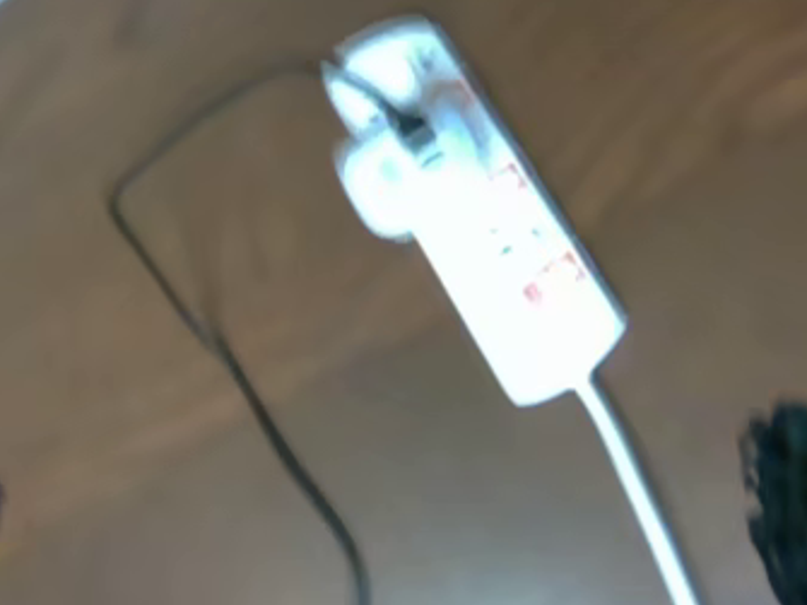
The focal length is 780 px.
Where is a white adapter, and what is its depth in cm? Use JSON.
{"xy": [444, 189], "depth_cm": 37.8}
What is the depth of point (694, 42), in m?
0.405
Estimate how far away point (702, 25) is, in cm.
40.5
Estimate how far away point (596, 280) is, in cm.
38.6
